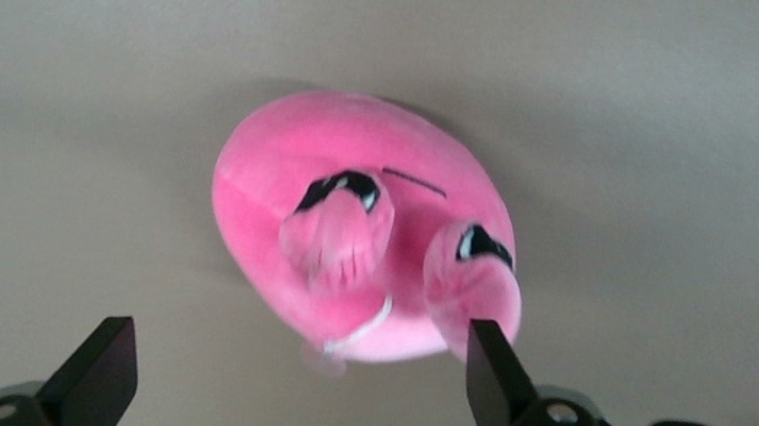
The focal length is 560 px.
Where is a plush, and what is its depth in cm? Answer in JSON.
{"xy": [363, 220], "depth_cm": 22.6}
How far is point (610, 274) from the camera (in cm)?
41.9
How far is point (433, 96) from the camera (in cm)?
39.8
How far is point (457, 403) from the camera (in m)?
0.44
